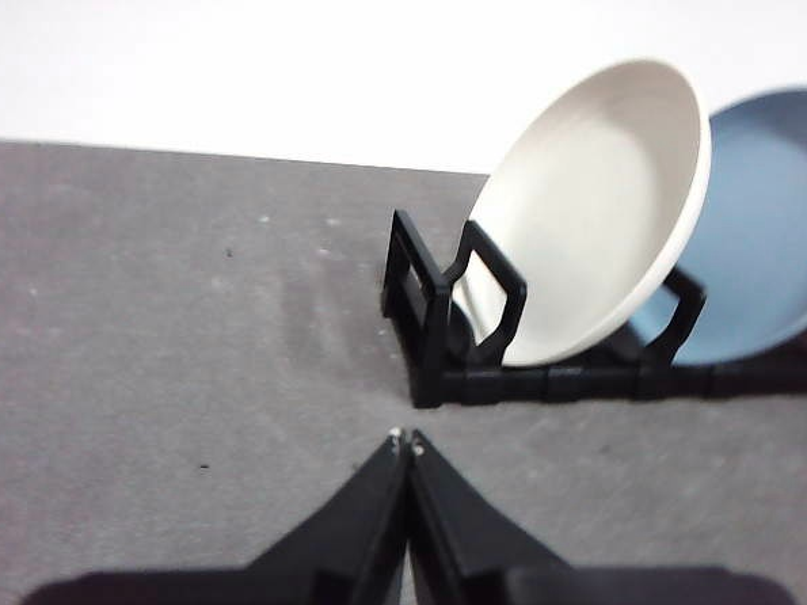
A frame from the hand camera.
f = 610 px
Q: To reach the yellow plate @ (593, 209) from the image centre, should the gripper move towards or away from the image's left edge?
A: Away from
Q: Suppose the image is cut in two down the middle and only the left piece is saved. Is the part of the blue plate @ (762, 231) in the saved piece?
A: No
